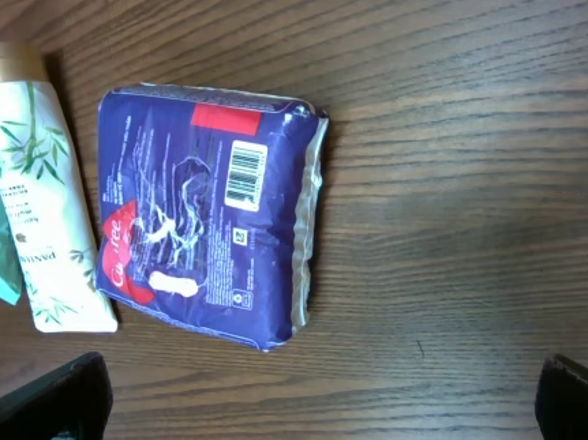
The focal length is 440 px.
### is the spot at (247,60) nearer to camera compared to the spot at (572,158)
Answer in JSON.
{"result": false}

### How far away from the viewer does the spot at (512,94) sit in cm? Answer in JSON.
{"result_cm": 21.6}

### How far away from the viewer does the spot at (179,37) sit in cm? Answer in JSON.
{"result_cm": 29.1}

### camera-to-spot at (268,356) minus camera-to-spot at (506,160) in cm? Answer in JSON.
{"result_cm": 7.8}

